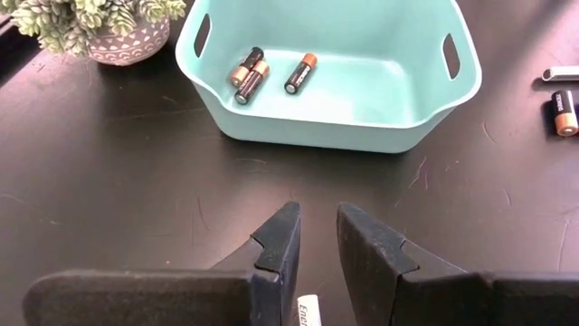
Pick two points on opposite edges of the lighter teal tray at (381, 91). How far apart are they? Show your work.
Actual size ≈ 18.8 cm
Edges: (187, 76), (480, 76)
Apparent size = 480 - 187 = 293 px
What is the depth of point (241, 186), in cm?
23.2
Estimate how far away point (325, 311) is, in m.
0.189
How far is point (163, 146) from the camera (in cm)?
24.9
